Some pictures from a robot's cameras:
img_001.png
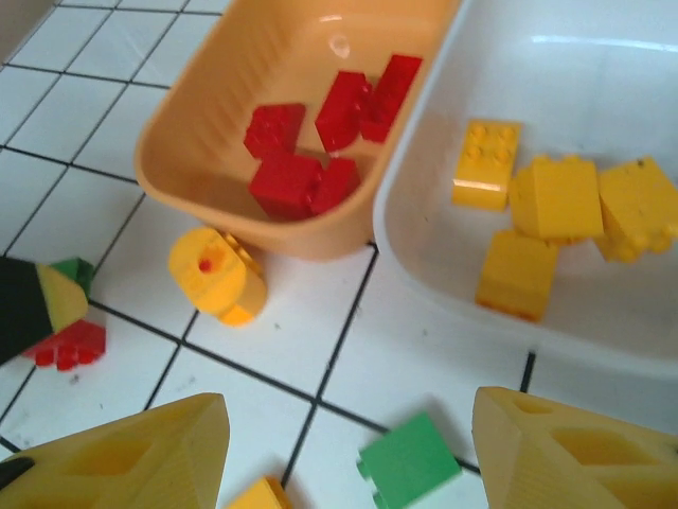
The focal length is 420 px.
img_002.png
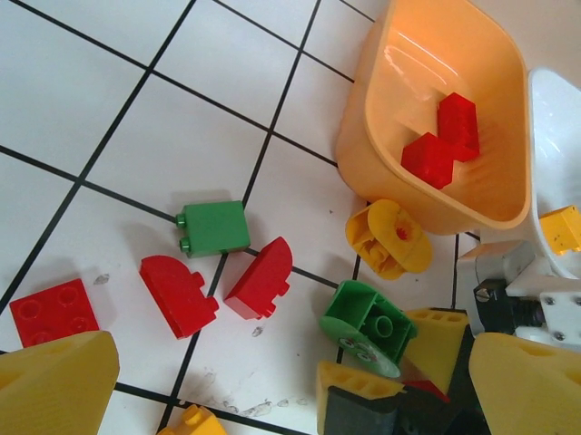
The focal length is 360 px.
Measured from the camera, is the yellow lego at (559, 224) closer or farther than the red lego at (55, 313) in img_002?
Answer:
farther
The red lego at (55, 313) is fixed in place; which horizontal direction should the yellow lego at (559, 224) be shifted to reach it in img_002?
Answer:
left
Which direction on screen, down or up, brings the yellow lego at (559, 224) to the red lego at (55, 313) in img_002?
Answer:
down
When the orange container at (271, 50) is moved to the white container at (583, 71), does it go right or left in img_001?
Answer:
right
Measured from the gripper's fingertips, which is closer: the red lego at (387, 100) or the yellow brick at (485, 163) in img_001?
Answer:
the yellow brick
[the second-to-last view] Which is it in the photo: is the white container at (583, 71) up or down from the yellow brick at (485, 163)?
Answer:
up
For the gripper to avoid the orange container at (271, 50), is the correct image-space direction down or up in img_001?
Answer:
down
